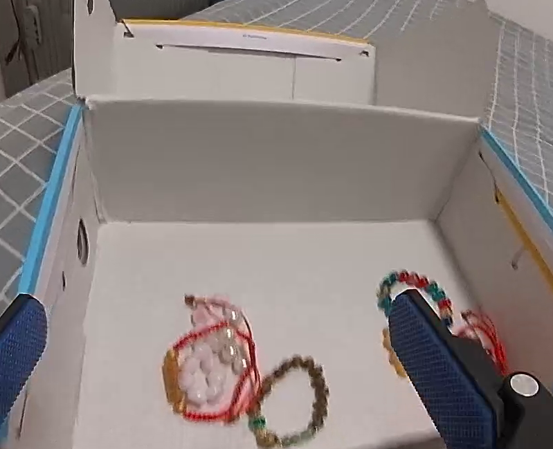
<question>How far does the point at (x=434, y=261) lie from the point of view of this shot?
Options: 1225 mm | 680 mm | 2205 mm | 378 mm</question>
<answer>378 mm</answer>
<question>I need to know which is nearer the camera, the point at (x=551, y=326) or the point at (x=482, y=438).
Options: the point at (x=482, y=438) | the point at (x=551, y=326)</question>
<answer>the point at (x=482, y=438)</answer>
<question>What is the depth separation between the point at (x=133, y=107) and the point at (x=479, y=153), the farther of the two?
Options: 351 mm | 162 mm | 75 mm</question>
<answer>75 mm</answer>
